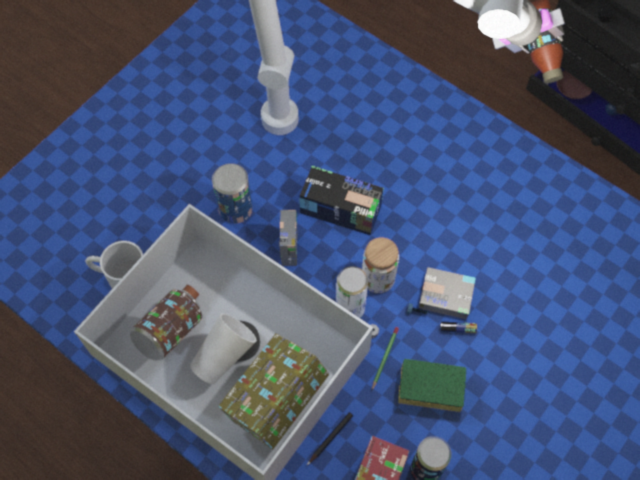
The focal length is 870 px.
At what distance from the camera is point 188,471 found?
7.108 ft

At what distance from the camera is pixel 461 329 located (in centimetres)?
156.5

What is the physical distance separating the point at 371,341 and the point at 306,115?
504mm

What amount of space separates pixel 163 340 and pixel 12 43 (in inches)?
66.68

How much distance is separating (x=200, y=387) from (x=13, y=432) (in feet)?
3.001

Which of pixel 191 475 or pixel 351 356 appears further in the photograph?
pixel 191 475

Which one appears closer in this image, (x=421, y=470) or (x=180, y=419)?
(x=421, y=470)

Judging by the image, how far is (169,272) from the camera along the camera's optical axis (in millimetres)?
1630

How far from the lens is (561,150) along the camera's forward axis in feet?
8.454

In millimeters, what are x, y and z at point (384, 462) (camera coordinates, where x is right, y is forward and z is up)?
(104, 1403, -359)

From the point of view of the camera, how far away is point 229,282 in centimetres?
162.0

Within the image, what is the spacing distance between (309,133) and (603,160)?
3.828 ft

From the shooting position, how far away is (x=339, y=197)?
1619mm

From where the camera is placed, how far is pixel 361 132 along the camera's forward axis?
69.65 inches

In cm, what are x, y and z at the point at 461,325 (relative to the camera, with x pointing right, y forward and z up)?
(25.5, 156.6, -15.4)

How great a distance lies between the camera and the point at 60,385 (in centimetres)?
226.5

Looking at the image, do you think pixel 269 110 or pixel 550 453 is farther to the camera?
pixel 269 110
